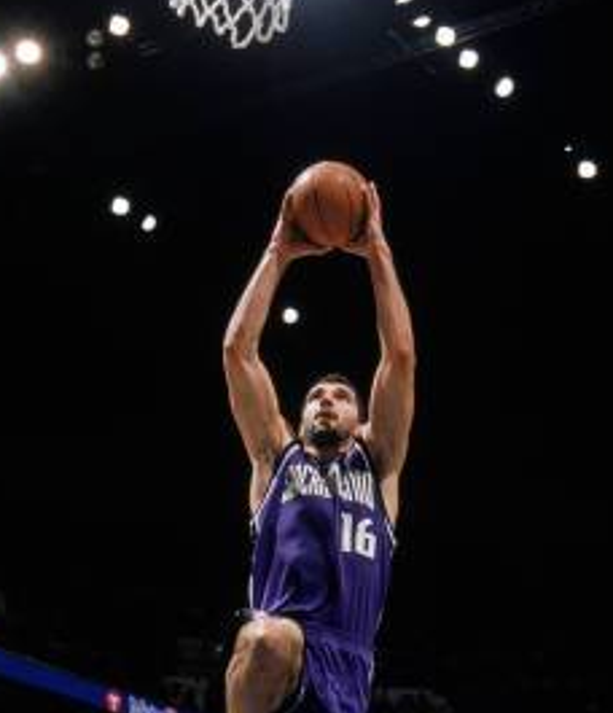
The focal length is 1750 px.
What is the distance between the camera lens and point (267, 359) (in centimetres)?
2250

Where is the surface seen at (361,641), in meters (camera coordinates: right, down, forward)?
(0.14, 0.73, 4.44)

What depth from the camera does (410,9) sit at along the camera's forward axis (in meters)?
15.2

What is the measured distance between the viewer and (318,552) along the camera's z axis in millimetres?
4455

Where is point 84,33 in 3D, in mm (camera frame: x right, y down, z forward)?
(-1893, -2742, 15382)

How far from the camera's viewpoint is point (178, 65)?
1605 cm

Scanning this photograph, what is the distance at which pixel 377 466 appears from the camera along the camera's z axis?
4.76 metres

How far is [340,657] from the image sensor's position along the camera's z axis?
4361 mm

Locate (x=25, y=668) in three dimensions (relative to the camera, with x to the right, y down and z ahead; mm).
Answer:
(-3625, 4017, 22379)

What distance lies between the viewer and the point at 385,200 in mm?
18889

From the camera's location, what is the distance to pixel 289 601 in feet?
14.5

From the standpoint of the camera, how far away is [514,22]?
15096mm
